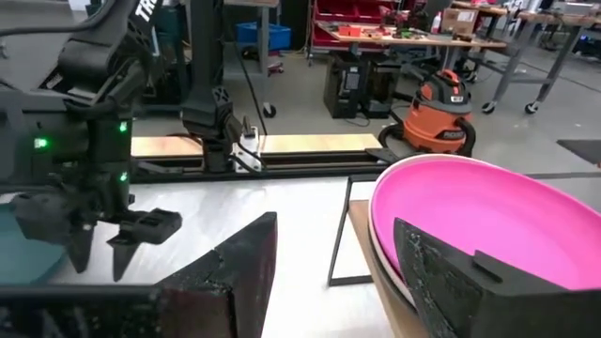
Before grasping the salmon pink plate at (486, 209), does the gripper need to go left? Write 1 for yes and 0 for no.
0
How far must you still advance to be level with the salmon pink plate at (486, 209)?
16.2 cm
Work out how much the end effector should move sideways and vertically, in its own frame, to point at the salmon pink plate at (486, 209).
16.6 cm to the right, 8.1 cm down
